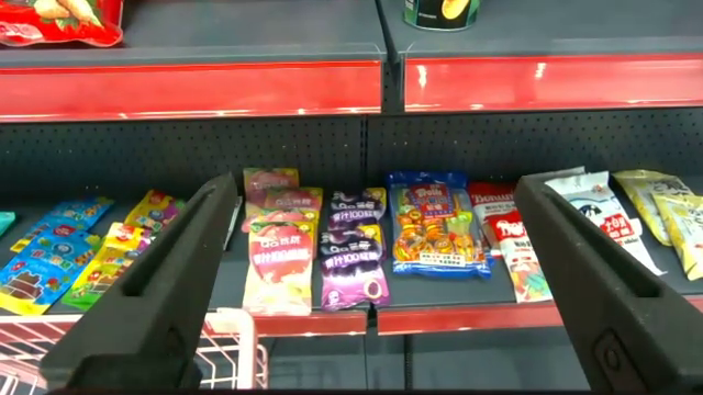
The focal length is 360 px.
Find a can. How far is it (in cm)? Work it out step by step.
Position in the image: (447, 15)
Endpoints: (403, 15), (476, 15)
Span in pixels = 476 - 403 = 73 px
Physical span: about 6.3 cm
Distance from the camera = focal length * physical span / span in pixels = 360 * 6.3 / 73 = 31.1 cm
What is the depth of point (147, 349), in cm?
6.8
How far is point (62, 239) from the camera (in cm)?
67.1
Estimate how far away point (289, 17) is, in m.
0.331
